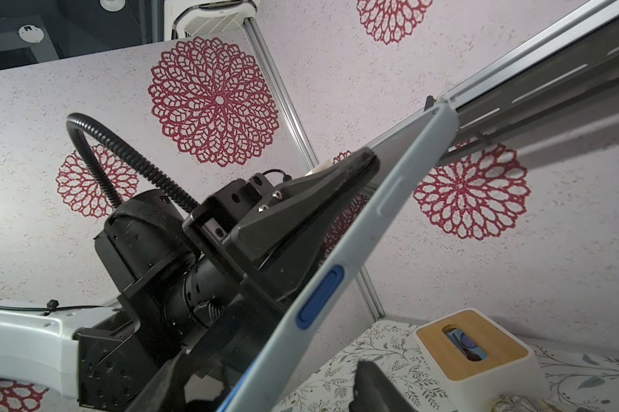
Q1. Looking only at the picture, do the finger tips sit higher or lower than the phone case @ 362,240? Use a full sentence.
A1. In the picture, the finger tips appear lower than the phone case @ 362,240.

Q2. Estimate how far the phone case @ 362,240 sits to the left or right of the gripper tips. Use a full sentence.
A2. With respect to the gripper tips, the lateral displacement of the phone case @ 362,240 is 0.027 m right.

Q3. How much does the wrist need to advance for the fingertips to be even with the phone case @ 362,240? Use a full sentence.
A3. The forward distance from the fingertips along the gripper's pointing direction to the phone case @ 362,240 is 0.012 m.

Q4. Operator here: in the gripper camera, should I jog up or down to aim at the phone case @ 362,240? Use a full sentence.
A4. The gripper, to aim squarely at the phone case @ 362,240, must move in the image up.

